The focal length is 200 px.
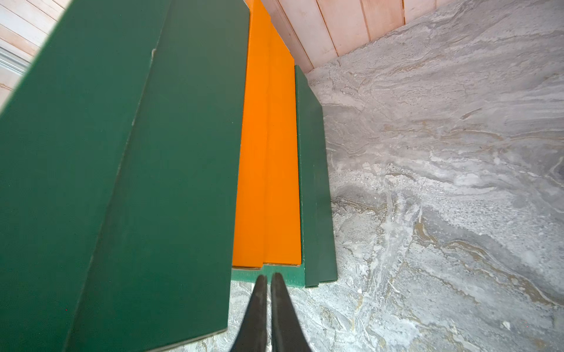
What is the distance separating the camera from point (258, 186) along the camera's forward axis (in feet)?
0.617

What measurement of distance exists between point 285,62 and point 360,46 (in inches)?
9.19

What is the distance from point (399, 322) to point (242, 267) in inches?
9.50

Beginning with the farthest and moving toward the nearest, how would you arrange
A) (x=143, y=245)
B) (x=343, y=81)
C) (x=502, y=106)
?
(x=343, y=81) > (x=502, y=106) > (x=143, y=245)

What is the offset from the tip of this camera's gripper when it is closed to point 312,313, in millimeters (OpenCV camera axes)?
(67, 162, 225)

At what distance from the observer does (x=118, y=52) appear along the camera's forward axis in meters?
0.105

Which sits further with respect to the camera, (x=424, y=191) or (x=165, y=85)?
(x=424, y=191)

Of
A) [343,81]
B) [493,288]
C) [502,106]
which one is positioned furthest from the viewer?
[343,81]

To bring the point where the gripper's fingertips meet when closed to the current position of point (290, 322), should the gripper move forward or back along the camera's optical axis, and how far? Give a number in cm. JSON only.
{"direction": "back", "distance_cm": 3.0}

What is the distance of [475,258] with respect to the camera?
0.767ft

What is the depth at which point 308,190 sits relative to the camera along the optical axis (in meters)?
0.283

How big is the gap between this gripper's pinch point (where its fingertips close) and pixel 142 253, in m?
0.065

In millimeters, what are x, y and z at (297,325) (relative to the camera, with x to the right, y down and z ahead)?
(9, 46, 64)

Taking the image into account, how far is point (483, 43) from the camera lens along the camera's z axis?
0.980ft

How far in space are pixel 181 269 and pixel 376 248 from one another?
0.934ft

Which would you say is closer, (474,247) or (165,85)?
(165,85)

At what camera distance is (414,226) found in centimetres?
27.8

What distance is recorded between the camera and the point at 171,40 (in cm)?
13.5

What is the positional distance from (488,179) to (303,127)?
24.4 centimetres

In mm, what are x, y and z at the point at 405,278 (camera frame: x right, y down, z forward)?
(182, 132, 265)

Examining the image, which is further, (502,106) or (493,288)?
(502,106)

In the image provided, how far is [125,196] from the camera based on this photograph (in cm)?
9.4

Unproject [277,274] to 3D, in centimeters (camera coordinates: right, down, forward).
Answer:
(0.3, 4.4, 9.1)

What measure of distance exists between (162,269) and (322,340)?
1.004 feet

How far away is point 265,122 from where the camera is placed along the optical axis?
22.1 centimetres

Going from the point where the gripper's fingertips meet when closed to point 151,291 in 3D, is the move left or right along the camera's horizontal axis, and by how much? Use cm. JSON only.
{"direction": "left", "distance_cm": 5.9}

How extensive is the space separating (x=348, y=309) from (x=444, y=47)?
0.426 meters
